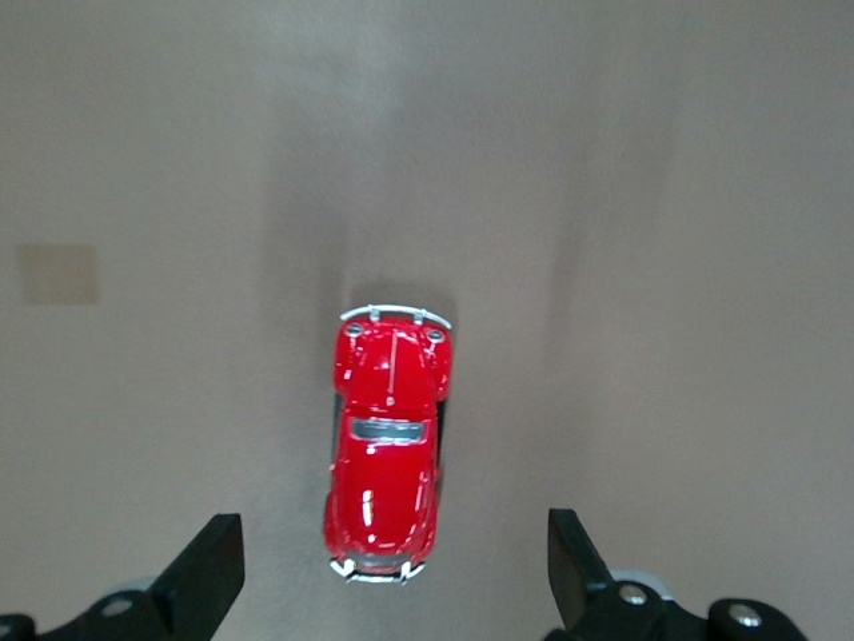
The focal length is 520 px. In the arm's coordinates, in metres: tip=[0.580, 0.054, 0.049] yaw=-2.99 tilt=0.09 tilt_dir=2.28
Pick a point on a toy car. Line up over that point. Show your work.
Toy car: at (387, 448)
Going straight down, the gripper lands at: (399, 489)
Offset right in the image ≈ -0.004 m
Offset up in the image ≈ 0.016 m
Image right, in the arm's axes = (cos(yaw), sin(yaw)) = (cos(-2.99), sin(-2.99)) = (-0.989, -0.151)
Image up, in the arm's axes = (-sin(yaw), cos(yaw)) = (0.151, -0.989)
Move = offset right × image right + offset up × image up = -0.004 × (-0.989, -0.151) + 0.016 × (0.151, -0.989) = (0.006, -0.015) m
Target = tip + move = (0.580, 0.054) + (0.006, -0.015) = (0.586, 0.039) m
Distance to move = √(0.006² + (-0.015)²) = 0.016 m
Lined up before moving (within 0.02 m)? 0.016 < 0.02, so yes
